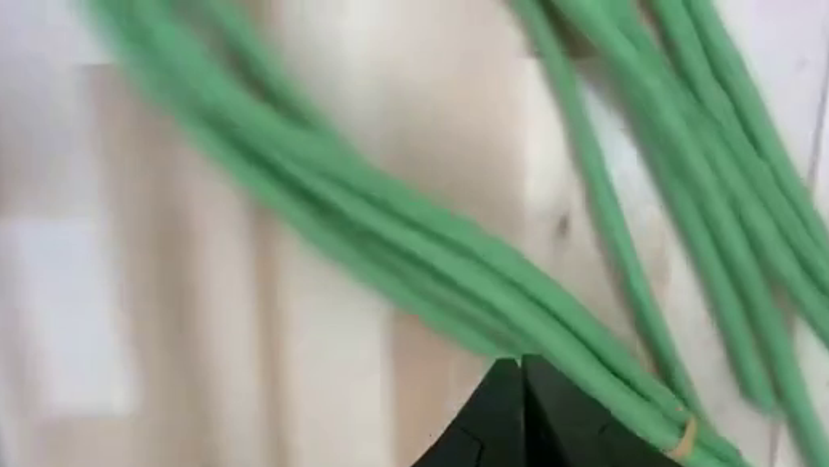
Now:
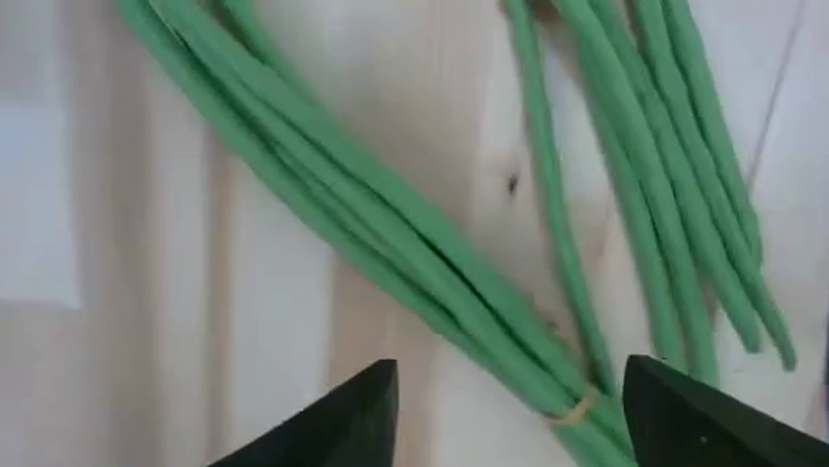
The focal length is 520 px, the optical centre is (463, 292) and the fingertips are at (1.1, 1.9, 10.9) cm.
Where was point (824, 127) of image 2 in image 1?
out of view
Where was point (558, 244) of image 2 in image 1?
[628, 278]
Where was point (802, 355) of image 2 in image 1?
out of view
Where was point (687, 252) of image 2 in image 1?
[755, 267]
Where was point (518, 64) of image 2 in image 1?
[557, 105]
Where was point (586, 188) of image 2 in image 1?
[641, 216]
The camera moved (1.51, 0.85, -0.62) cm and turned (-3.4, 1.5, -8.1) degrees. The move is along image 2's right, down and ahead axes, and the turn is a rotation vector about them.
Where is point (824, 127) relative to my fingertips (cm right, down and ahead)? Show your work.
Match in image 1: out of view, so can't triangulate
Depth by eye ≈ 16.2 cm
Right of the camera ≈ 11.4 cm
Down from the camera ≈ -5.2 cm
Offset = (right, down, depth) - fingertips = (11.4, -5.2, 16.2) - (1.1, 1.9, 10.9) = (10.3, -7.1, 5.3) cm
Between the fingers? no
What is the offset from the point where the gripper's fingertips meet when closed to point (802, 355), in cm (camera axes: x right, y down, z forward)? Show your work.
Match in image 1: out of view, so can't triangulate
Depth by eye ≈ 18.4 cm
Right of the camera = (x - centre x) × depth / focal length = (802 - 463) × 18.4 / 520 = 12.0 cm
Down from the camera = (y - centre y) × depth / focal length = (355 - 292) × 18.4 / 520 = 2.2 cm
Offset = (right, down, depth) - fingertips = (12.0, 2.2, 18.4) - (1.1, 1.9, 10.9) = (10.9, 0.3, 7.5) cm
Between the fingers? no
